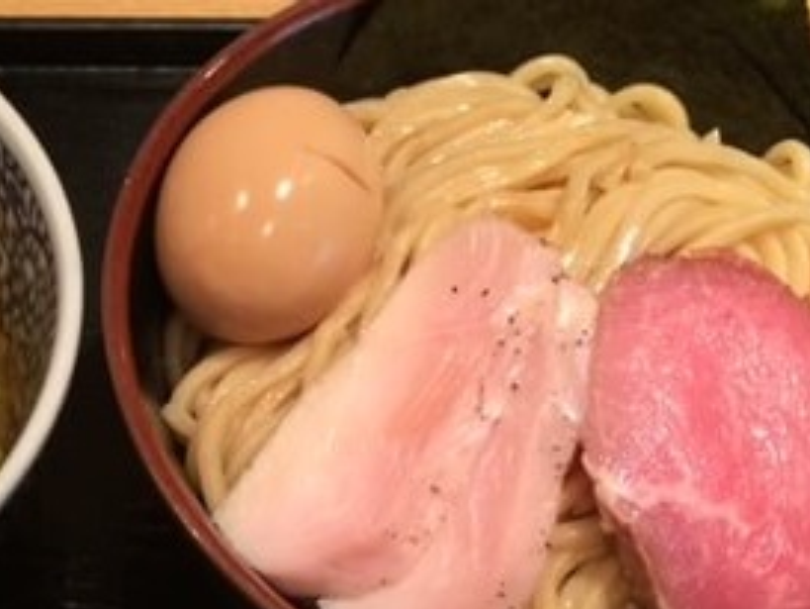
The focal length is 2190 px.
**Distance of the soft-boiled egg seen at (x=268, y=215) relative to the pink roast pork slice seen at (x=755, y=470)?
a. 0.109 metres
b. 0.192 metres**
a.

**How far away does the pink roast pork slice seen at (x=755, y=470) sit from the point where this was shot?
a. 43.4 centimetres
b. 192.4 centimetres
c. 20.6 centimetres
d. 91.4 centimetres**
a.

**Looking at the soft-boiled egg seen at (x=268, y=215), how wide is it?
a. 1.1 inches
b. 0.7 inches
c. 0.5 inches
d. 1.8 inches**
d.

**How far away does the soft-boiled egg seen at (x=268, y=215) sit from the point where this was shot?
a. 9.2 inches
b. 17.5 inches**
b.

